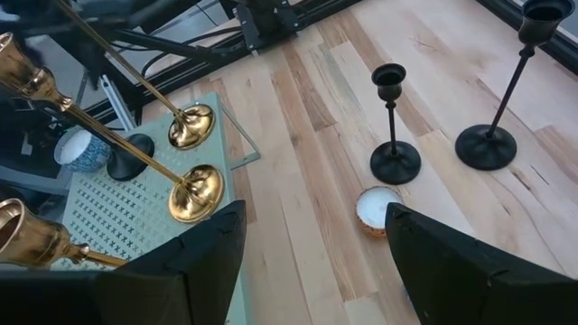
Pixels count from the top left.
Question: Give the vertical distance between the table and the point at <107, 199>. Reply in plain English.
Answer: It's 15.0 cm up.

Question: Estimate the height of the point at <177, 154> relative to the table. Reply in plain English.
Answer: Its height is 15.0 cm.

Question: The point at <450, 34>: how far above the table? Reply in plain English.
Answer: Its height is 0.0 cm.

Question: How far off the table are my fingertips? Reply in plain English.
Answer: I'd estimate 28.5 cm.

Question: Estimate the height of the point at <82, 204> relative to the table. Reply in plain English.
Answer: Its height is 15.1 cm.

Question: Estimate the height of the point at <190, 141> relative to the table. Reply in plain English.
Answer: It's 15.5 cm up.

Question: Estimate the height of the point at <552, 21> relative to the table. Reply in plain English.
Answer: It's 19.7 cm up.

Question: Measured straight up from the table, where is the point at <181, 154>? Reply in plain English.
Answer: Its height is 15.0 cm.

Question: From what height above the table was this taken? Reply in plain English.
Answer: It's 38.6 cm up.

